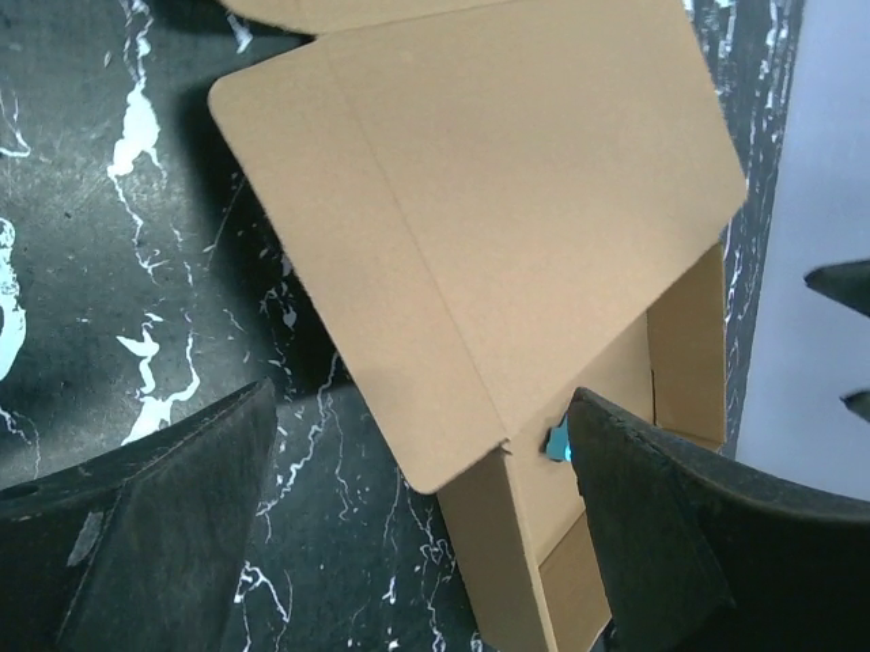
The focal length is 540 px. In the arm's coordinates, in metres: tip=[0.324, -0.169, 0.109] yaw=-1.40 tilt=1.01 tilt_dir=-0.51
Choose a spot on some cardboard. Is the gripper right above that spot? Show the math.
Cardboard: pixel (499, 186)
Where the gripper would land: (263, 351)
Offset right in the picture ≈ 0.101 m
Offset up in the picture ≈ 0.069 m
Picture right, in the arm's axes = (cos(yaw), sin(yaw)) = (cos(-1.40), sin(-1.40)) = (0.170, -0.985)
Picture up, in the arm's axes = (-sin(yaw), cos(yaw)) = (0.985, 0.170)
Move = offset right × picture right + offset up × picture up = 0.101 × (0.170, -0.985) + 0.069 × (0.985, 0.170) = (0.085, -0.088) m
New position = tip + move = (0.324, -0.169) + (0.085, -0.088) = (0.409, -0.257) m
Distance to move = √(0.085² + (-0.088)²) = 0.122 m
Lined up (within 0.02 m)? 0.122 ≥ 0.02, so no
